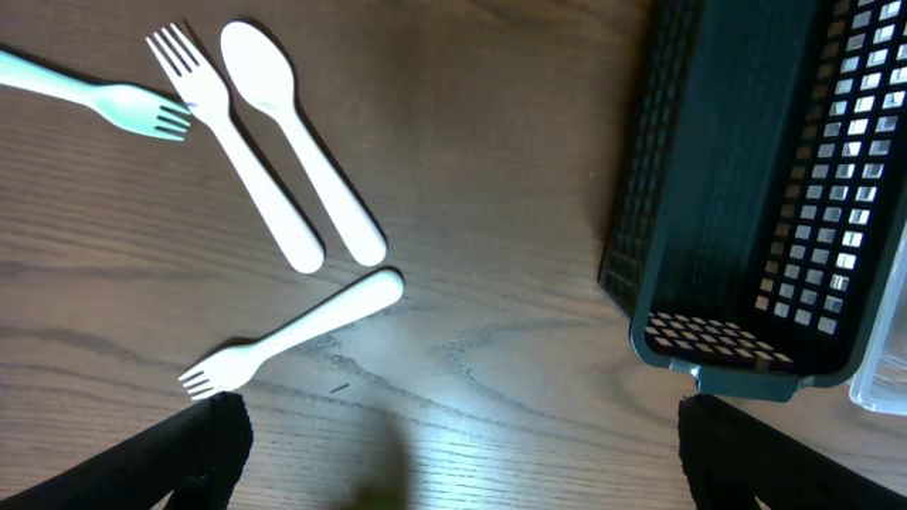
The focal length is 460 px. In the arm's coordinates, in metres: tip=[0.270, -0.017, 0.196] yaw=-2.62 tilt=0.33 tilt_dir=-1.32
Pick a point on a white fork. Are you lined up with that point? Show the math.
White fork: pixel (190, 71)
Going straight down, the gripper lands at: (425, 264)
Error right in the picture ~ -0.139 m
Error up in the picture ~ 0.115 m
Picture right, in the arm's axes = (cos(yaw), sin(yaw)) = (cos(-2.62), sin(-2.62)) = (-0.867, -0.498)
Picture up, in the arm's axes = (-sin(yaw), cos(yaw)) = (0.498, -0.867)
Move = error right * picture right + error up * picture up = -0.139 * (-0.867, -0.498) + 0.115 * (0.498, -0.867) = (0.178, -0.030) m
New position = tip + move = (0.270, -0.017) + (0.178, -0.030) = (0.448, -0.047) m
Length of the move = sqrt(0.178**2 + (-0.030)**2) = 0.181 m
Lined up (within 0.02 m)? 0.181 >= 0.02, so no
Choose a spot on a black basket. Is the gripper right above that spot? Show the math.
Black basket: pixel (760, 214)
Going straight down, the gripper lands at: (425, 264)
Error right in the picture ~ 0.223 m
Error up in the picture ~ 0.035 m
Picture right, in the arm's axes = (cos(yaw), sin(yaw)) = (cos(-2.62), sin(-2.62)) = (-0.867, -0.498)
Picture up, in the arm's axes = (-sin(yaw), cos(yaw)) = (0.498, -0.867)
Move = error right * picture right + error up * picture up = 0.223 * (-0.867, -0.498) + 0.035 * (0.498, -0.867) = (-0.176, -0.141) m
New position = tip + move = (0.270, -0.017) + (-0.176, -0.141) = (0.094, -0.158) m
Length of the move = sqrt((-0.176)**2 + (-0.141)**2) = 0.226 m
Lined up (within 0.02 m)? 0.226 >= 0.02, so no
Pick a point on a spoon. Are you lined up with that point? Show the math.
Spoon: pixel (260, 70)
Going straight down, the gripper lands at: (425, 264)
Error right in the picture ~ -0.098 m
Error up in the picture ~ 0.116 m
Picture right, in the arm's axes = (cos(yaw), sin(yaw)) = (cos(-2.62), sin(-2.62)) = (-0.867, -0.498)
Picture up, in the arm's axes = (-sin(yaw), cos(yaw)) = (0.498, -0.867)
Move = error right * picture right + error up * picture up = -0.098 * (-0.867, -0.498) + 0.116 * (0.498, -0.867) = (0.143, -0.052) m
New position = tip + move = (0.270, -0.017) + (0.143, -0.052) = (0.413, -0.069) m
Length of the move = sqrt(0.143**2 + (-0.052)**2) = 0.152 m
Lined up (within 0.02 m)? 0.152 >= 0.02, so no
